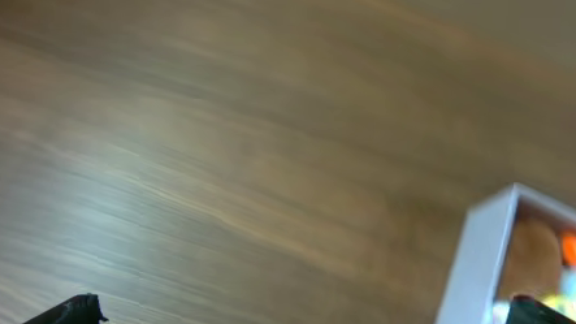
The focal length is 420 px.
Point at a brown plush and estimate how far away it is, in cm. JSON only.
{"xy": [532, 268], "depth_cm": 37.5}
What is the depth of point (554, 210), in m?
0.404
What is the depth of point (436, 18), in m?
0.595
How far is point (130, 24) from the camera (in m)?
0.516
